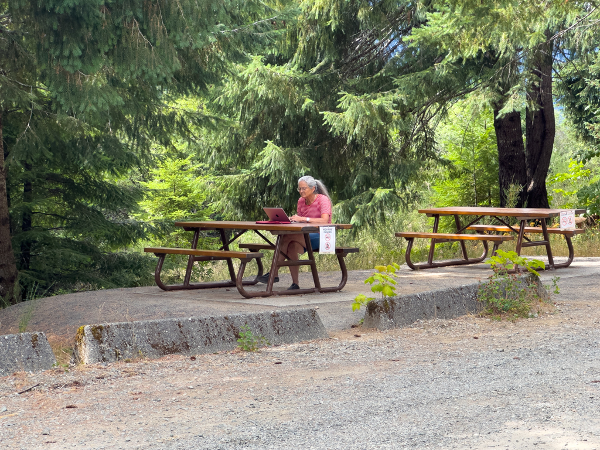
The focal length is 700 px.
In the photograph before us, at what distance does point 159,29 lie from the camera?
21.1ft

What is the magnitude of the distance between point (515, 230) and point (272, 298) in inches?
187

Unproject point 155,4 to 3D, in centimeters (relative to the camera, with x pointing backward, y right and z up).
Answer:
(-643, -132, 201)

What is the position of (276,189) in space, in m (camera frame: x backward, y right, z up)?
(-17.69, -0.58, 0.89)

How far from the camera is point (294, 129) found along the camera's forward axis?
17.8 metres

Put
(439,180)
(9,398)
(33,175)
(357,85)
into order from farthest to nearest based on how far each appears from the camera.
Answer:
(439,180) > (357,85) > (33,175) > (9,398)

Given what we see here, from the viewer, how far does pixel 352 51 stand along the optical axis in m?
17.5

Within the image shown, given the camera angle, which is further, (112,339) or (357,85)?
(357,85)

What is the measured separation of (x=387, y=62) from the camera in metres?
16.6

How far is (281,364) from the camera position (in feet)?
16.8

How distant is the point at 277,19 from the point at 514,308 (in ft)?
17.1

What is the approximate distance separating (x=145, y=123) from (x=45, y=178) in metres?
2.24

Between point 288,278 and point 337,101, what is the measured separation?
683cm

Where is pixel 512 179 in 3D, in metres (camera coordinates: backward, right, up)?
(-16.52, 4.99, 1.06)

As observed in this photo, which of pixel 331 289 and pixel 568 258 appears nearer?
pixel 331 289

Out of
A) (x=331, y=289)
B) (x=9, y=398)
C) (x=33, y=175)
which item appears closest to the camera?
(x=9, y=398)

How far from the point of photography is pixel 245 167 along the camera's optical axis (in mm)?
19484

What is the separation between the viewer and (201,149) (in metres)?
19.6

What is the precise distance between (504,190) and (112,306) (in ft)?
37.9

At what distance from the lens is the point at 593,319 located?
687cm

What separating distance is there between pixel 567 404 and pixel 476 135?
671 inches

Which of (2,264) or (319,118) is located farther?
(319,118)

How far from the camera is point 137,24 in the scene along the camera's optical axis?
6.36 meters
